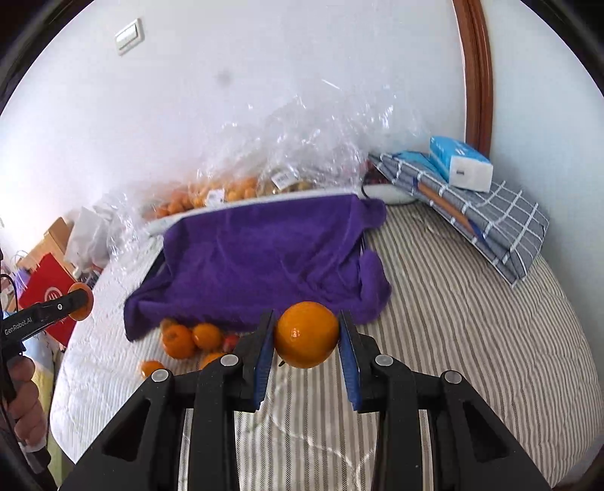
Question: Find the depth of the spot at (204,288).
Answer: 30.2 cm

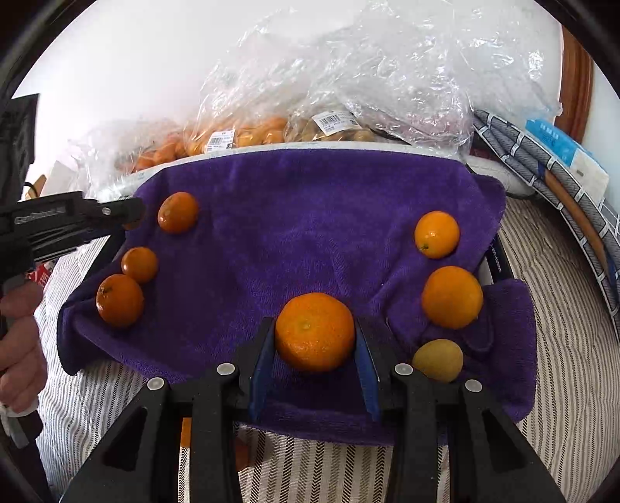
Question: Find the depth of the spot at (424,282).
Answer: 13.8 cm

